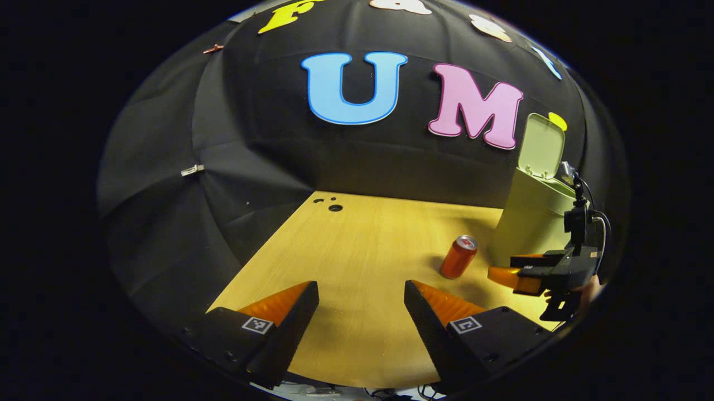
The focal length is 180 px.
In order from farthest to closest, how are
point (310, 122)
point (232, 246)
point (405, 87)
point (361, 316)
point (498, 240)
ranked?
point (232, 246) → point (310, 122) → point (405, 87) → point (498, 240) → point (361, 316)

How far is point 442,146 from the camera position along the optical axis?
530 millimetres

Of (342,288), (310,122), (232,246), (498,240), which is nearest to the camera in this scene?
(342,288)

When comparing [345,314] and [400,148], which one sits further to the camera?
[400,148]

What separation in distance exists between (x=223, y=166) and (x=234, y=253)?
432mm

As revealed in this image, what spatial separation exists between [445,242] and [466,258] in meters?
0.170

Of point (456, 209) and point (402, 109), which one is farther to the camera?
point (456, 209)

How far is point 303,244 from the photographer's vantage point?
0.466m

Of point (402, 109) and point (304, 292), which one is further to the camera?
point (402, 109)

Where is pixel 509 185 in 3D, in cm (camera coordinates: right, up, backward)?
(61.6, 9.1, -52.6)

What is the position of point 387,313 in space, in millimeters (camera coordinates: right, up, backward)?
(58, -236, -280)

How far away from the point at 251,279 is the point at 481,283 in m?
0.551

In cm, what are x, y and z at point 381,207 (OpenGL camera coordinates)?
(9.2, -0.9, -67.4)

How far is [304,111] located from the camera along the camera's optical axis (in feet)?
1.693

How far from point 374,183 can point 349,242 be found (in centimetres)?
30.2

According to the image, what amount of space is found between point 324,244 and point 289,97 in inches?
22.36

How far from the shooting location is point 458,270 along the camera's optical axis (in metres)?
0.338

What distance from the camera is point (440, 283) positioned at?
1.129ft

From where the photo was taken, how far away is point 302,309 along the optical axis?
105 mm

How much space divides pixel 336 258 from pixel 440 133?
53.7 centimetres

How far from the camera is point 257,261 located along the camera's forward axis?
383mm

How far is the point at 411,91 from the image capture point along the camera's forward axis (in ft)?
1.425

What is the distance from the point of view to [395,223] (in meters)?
0.580
